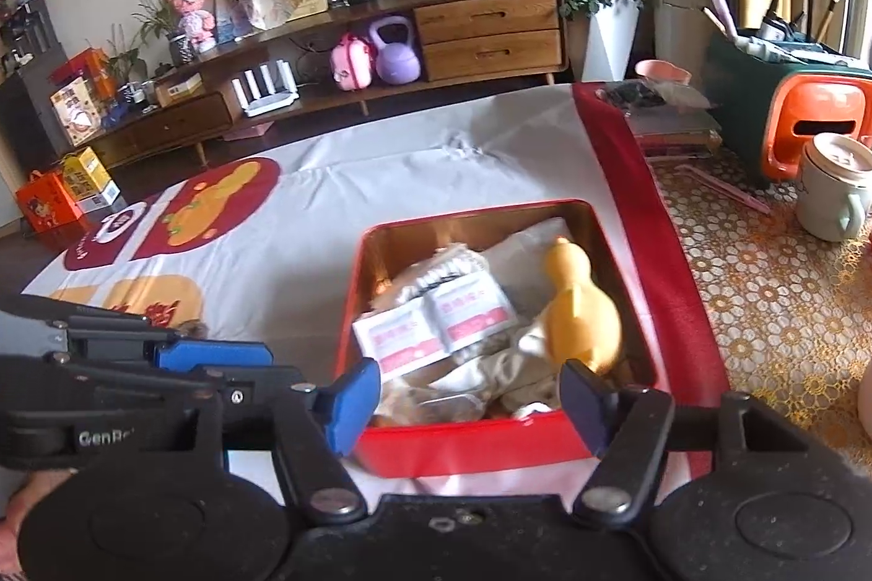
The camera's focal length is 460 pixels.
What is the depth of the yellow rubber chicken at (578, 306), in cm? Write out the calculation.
True size ≈ 4.1 cm
Opposite edges: (547, 306), (615, 306)
Apparent size = 615 - 547 = 68 px
Distance = focal length × true size / apparent size = 460 × 4.1 / 68 = 27.7 cm
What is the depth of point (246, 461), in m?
0.28
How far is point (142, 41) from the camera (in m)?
1.66
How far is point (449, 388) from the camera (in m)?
0.27
